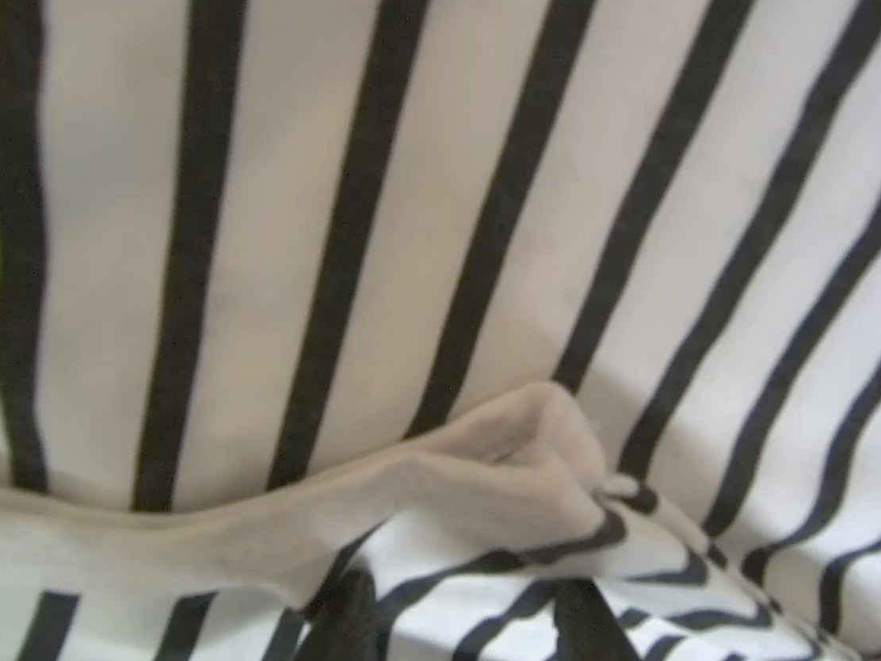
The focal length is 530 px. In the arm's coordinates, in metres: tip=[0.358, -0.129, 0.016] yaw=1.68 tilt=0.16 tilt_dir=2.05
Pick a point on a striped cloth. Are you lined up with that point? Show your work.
Striped cloth: pixel (229, 149)
Spot straight below the gripper: (460, 589)
Gap right in the image: about -0.029 m
Gap up in the image: about 0.074 m
Image right, in the arm's axes = (cos(yaw), sin(yaw)) = (cos(1.68), sin(1.68)) = (-0.109, 0.994)
Image up, in the arm's axes = (-sin(yaw), cos(yaw)) = (-0.994, -0.109)
Move = gap right * image right + gap up * image up = -0.029 * (-0.109, 0.994) + 0.074 * (-0.994, -0.109) = (-0.070, -0.037) m
Target = tip + move = (0.358, -0.129) + (-0.070, -0.037) = (0.288, -0.166) m
Length of the move = sqrt((-0.070)^2 + (-0.037)^2) = 0.079 m
Lined up (within 0.02 m)? 0.079 >= 0.02, so no
